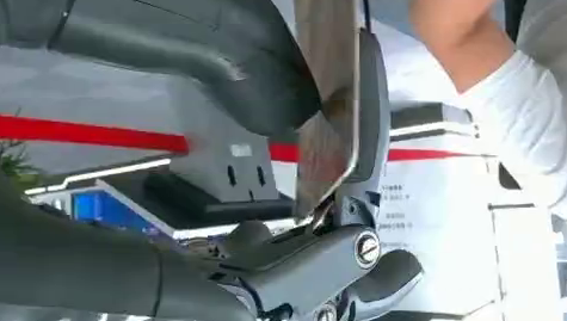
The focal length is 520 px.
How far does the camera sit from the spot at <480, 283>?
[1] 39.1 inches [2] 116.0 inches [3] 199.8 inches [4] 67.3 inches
3
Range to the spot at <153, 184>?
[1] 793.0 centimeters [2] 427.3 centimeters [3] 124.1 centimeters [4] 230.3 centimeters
3
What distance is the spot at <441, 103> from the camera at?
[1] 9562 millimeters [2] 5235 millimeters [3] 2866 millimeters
2
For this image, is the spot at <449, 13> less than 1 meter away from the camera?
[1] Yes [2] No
1
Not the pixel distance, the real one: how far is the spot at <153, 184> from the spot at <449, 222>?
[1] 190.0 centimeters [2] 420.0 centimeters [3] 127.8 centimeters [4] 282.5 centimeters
2
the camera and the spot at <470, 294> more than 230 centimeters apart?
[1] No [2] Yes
2
